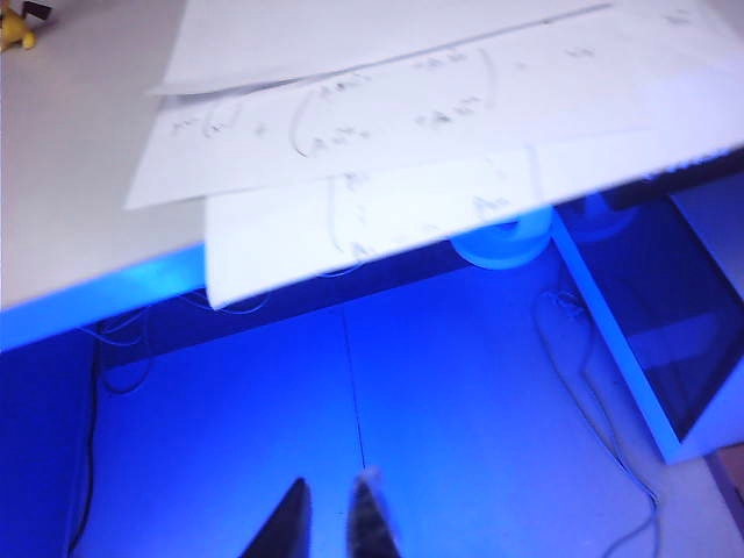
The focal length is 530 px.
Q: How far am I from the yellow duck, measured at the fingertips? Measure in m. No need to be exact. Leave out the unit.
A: 0.37
